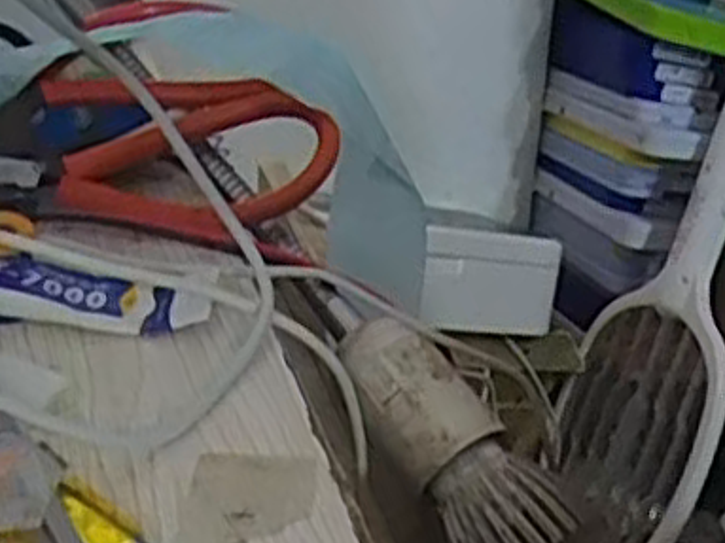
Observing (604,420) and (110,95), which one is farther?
(604,420)

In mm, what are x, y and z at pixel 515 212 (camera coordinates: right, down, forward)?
(143, -55, 1096)

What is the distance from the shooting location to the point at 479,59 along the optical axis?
1022 mm

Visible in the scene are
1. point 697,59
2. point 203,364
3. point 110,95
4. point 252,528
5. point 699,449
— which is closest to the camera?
point 252,528

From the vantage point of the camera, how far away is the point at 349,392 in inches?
14.85

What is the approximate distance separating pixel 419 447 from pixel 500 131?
722 millimetres

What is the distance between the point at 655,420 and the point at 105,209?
1.949 ft

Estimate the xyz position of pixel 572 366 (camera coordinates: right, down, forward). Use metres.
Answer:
(0.174, 0.079, 0.973)

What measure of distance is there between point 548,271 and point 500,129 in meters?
0.173

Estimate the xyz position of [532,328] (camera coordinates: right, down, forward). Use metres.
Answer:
(0.138, 0.046, 0.949)

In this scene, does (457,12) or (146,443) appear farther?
(457,12)

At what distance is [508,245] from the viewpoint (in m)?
0.917

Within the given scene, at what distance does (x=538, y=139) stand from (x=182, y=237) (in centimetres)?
74.1

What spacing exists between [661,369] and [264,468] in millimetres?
655

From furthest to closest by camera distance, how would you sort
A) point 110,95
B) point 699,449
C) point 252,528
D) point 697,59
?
point 697,59, point 699,449, point 110,95, point 252,528

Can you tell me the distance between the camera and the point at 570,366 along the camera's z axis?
972mm

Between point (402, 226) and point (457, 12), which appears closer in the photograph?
point (402, 226)

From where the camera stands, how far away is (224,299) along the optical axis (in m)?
0.353

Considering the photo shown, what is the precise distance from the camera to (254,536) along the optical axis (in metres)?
0.274

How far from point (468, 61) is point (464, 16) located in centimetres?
4.0

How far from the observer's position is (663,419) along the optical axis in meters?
0.878

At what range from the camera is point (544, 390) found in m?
0.967

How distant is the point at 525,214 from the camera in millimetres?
1102
